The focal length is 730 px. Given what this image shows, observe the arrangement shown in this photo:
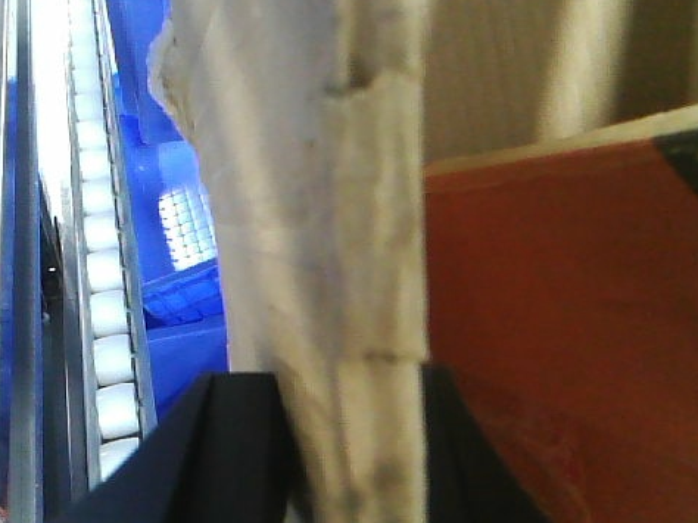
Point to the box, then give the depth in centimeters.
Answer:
[299, 183], 9.5 centimeters

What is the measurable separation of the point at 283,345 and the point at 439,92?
0.675 feet

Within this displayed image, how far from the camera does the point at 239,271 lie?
0.467ft

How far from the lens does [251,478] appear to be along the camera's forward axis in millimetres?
84

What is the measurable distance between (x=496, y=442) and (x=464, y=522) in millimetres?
124

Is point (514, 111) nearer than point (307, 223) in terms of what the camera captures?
No

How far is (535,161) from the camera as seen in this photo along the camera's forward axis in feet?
0.47

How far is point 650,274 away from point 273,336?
6.4 centimetres

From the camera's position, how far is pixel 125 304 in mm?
477

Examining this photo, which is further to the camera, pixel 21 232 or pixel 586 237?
pixel 21 232

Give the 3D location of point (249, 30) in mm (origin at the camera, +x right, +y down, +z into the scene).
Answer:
(-16, -37, 112)

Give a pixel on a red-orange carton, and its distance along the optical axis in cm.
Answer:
(592, 376), 15.5 cm

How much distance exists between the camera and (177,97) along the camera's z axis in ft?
0.65

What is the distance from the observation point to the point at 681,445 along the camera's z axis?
141 millimetres

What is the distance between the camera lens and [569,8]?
299mm

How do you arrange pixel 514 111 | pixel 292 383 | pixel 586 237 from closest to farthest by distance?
pixel 292 383 → pixel 586 237 → pixel 514 111

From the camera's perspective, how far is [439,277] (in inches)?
7.69

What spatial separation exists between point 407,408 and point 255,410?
0.93 inches

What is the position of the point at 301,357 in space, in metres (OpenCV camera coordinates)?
(-0.006, 0.012, 0.094)
